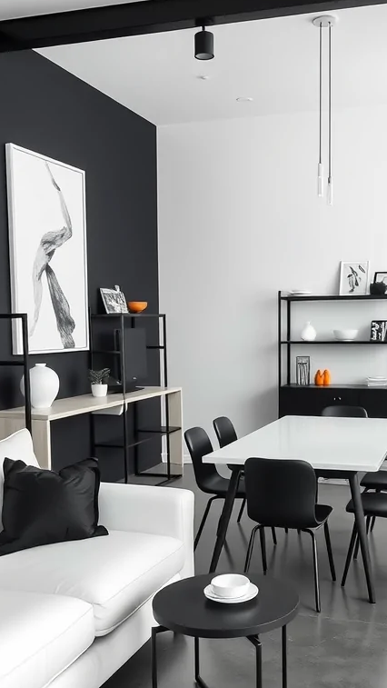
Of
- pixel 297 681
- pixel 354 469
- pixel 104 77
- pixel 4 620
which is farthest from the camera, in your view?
pixel 104 77

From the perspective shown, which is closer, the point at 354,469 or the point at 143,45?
the point at 354,469

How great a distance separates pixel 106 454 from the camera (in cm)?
647

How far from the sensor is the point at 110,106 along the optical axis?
669 cm

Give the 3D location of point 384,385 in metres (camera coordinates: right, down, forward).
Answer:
(1.75, 0.38, 6.80)

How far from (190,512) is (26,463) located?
2.64 ft

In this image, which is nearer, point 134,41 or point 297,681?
point 297,681

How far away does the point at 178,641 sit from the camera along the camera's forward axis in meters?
3.26

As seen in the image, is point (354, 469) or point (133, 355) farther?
point (133, 355)

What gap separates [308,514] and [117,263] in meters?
3.79

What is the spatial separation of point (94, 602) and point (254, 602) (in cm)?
57

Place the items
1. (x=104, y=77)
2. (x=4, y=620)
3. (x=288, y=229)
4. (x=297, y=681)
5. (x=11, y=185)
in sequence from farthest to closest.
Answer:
(x=288, y=229)
(x=104, y=77)
(x=11, y=185)
(x=297, y=681)
(x=4, y=620)

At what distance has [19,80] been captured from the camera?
528 centimetres

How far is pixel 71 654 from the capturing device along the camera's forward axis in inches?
93.8

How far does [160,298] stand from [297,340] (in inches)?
60.0

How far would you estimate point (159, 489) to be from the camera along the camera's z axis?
137 inches

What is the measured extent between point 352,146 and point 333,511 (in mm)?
3480

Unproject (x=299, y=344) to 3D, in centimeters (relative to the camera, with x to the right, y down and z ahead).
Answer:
(104, 1, 733)

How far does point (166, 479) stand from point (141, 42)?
362cm

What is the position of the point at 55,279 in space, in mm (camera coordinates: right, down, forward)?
(-1039, -485, 5687)

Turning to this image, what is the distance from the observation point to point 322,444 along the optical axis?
419cm

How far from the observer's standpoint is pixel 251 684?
2.83 metres

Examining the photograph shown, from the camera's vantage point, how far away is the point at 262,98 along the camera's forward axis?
6753 millimetres
